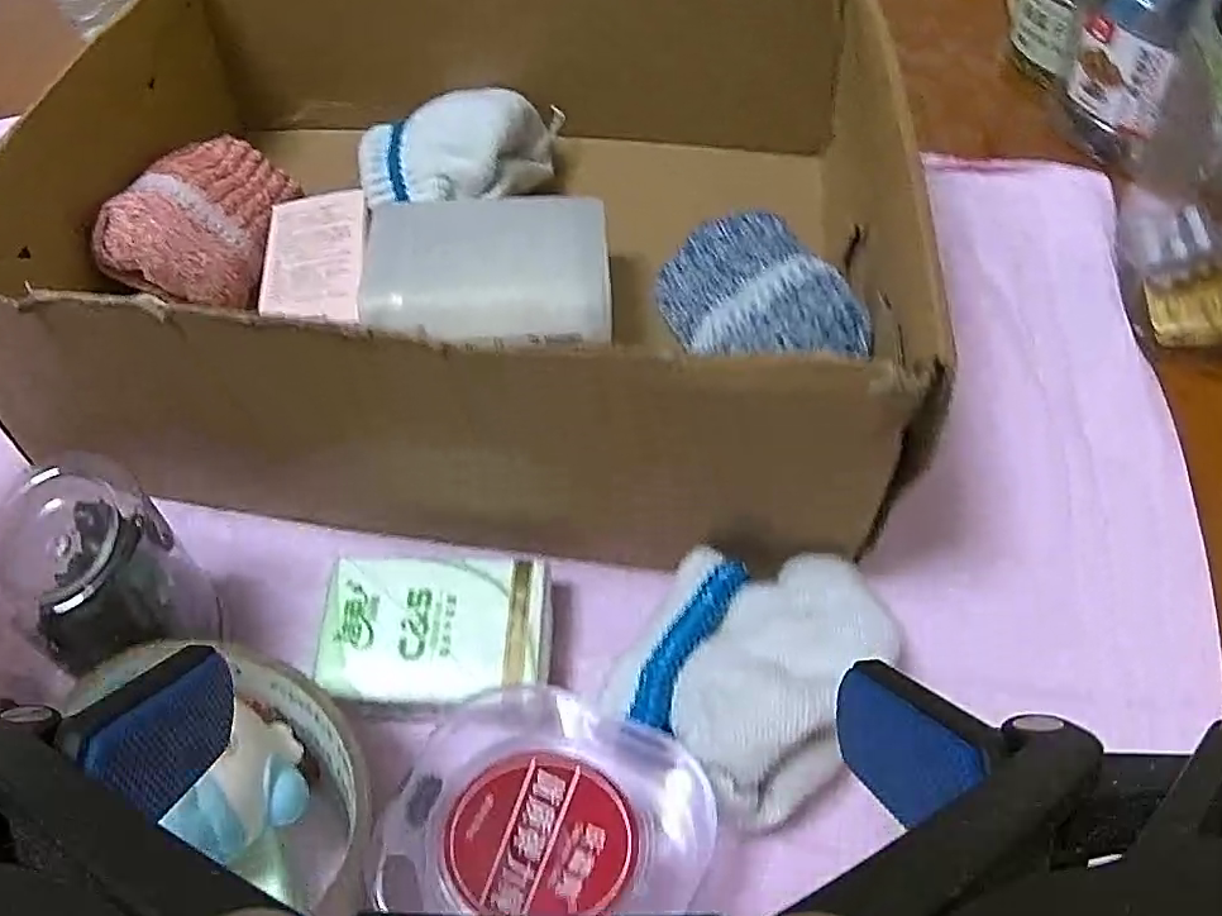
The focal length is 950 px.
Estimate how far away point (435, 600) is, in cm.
25.9
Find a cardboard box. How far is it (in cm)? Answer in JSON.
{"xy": [721, 74], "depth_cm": 36.6}
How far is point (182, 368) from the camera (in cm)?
23.2
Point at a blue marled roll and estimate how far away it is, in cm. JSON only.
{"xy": [743, 285], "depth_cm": 28.4}
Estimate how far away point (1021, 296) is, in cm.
33.6
